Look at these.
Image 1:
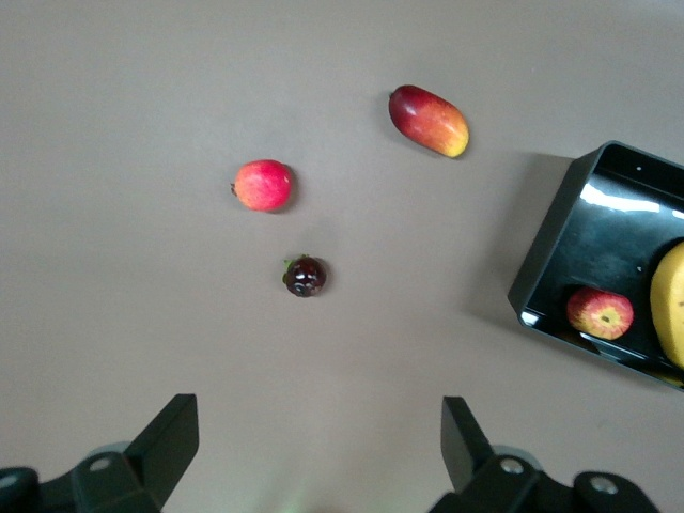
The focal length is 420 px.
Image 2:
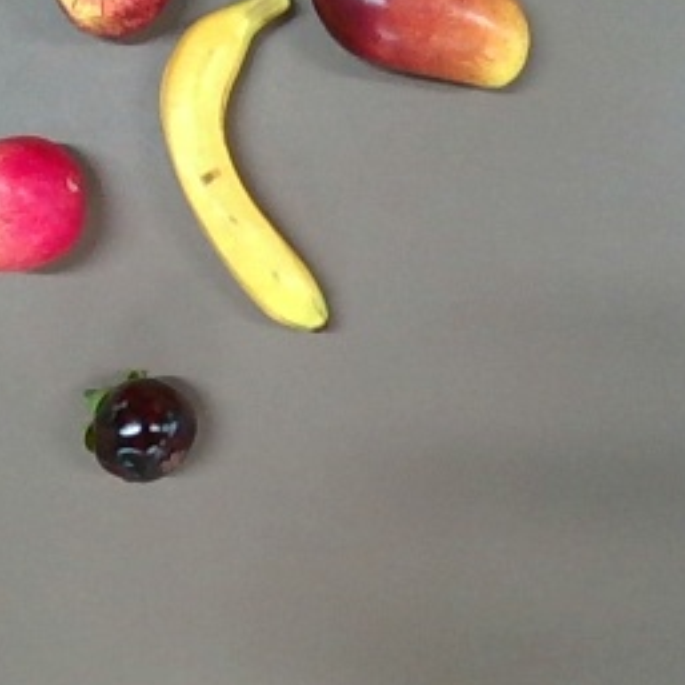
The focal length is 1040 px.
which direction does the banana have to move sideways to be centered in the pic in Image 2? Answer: right
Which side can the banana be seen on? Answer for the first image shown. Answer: right
